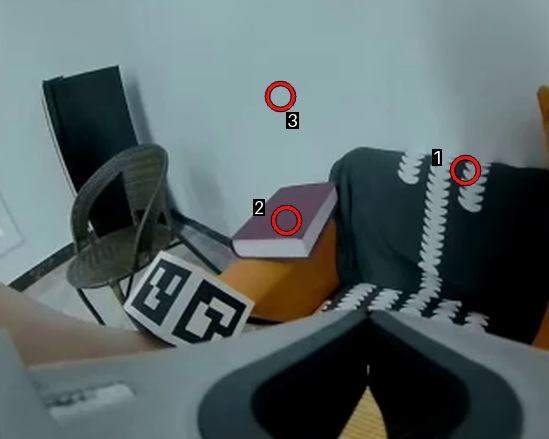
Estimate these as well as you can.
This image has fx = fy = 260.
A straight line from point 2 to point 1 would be 352 mm long.
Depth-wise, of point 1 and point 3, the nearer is point 1.
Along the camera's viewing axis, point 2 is 503 mm out.
